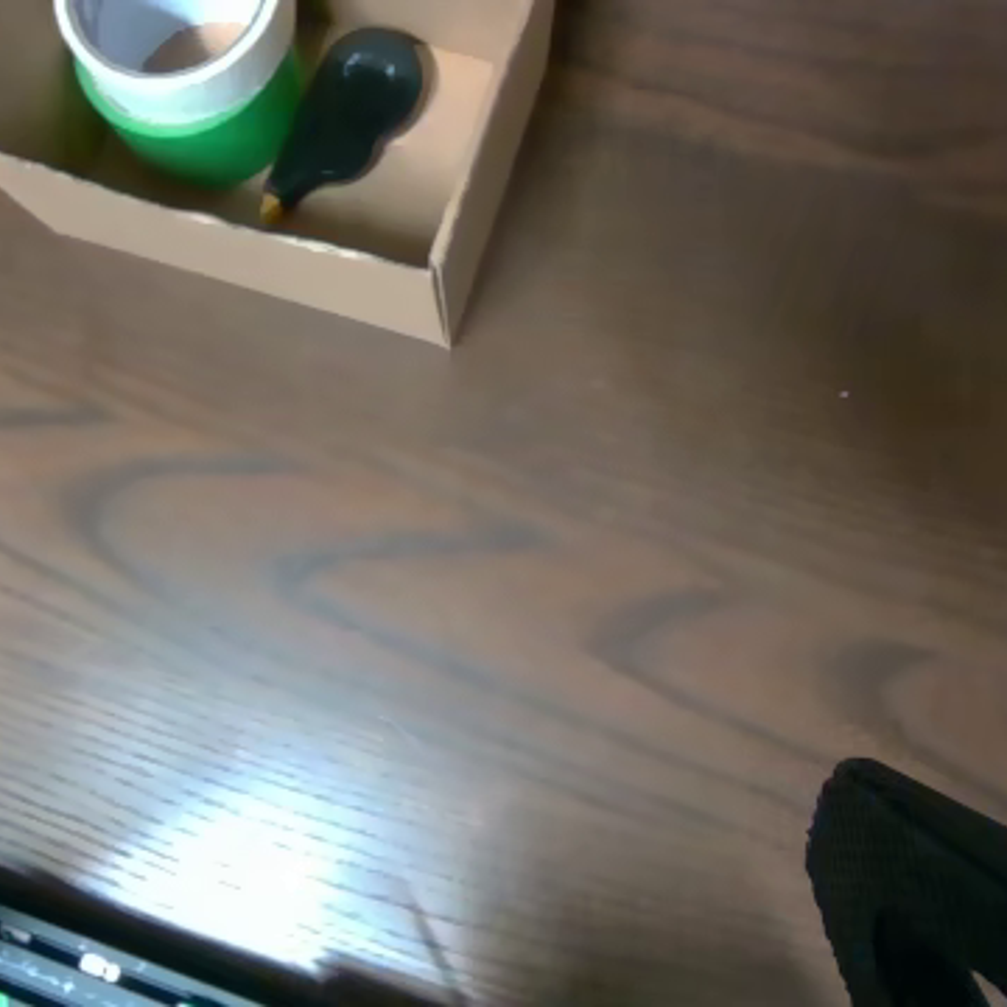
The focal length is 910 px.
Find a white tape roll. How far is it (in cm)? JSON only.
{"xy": [144, 96], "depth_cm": 30.7}
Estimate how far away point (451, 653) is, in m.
0.37
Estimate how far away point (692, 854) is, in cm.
35.3
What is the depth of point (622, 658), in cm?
36.5
